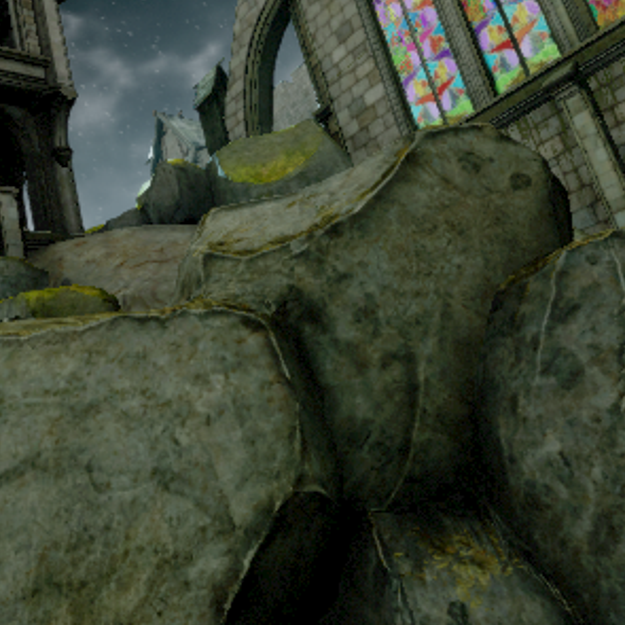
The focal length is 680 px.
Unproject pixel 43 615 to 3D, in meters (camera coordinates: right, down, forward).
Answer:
(-1.07, 1.19, 2.70)

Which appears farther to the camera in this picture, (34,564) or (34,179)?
(34,179)

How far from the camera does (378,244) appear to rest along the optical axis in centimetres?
337

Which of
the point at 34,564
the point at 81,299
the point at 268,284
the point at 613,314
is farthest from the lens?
the point at 81,299

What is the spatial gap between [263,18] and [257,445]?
1950 cm

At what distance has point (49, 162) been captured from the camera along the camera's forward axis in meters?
19.1

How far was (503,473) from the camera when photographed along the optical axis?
122 inches

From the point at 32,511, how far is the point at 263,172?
45.3 feet

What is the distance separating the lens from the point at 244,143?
664 inches

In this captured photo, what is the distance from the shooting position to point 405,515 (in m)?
3.19

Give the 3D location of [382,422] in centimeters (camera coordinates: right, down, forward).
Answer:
(32, 51, 325)

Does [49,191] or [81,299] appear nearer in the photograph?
[81,299]

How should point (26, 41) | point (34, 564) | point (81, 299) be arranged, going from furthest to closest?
point (26, 41) > point (81, 299) > point (34, 564)

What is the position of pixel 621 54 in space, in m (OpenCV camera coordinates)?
(5.82, -4.93, 12.94)

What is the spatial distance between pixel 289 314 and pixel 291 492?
0.84 metres

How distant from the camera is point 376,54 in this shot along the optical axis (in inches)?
675

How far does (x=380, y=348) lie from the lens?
3289mm

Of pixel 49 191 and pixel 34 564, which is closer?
pixel 34 564

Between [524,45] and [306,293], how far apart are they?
27.3 m

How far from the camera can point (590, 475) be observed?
2.84 m

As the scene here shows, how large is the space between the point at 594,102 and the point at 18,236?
12.3 meters

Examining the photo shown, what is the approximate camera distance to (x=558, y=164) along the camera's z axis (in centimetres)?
1391

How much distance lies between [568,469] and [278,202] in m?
1.92
